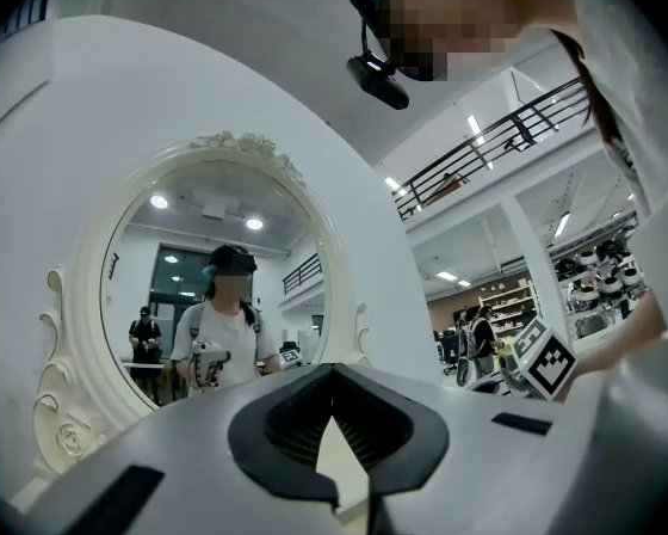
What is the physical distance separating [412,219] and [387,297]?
8.750 ft

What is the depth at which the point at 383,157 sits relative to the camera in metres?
3.882

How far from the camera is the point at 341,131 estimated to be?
3400 mm

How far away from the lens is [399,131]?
3351 mm

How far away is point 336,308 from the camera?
16.29 inches

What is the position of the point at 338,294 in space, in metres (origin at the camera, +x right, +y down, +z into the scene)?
(0.010, 0.065, 0.430)

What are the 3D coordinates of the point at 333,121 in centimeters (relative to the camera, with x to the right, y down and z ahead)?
(0.2, -305.7, 319.4)

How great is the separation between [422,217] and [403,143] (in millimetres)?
2234

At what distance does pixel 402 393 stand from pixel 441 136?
5.039 m

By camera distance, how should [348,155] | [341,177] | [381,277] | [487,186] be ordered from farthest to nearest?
[487,186], [348,155], [341,177], [381,277]

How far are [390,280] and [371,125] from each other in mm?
4118

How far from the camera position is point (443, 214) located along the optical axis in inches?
97.79

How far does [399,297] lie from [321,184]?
48.5 cm

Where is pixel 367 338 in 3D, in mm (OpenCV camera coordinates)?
(86, 178, 429)

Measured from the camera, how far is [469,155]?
2531 millimetres

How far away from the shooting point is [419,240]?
2748mm

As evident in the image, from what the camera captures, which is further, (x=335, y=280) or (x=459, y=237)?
(x=459, y=237)

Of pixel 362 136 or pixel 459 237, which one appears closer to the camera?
pixel 459 237

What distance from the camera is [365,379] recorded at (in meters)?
0.081

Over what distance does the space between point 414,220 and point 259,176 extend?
284.9 centimetres

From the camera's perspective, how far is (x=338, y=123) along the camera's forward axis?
3.243 metres

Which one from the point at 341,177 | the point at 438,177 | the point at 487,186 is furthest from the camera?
the point at 438,177

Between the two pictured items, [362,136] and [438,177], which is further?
[362,136]
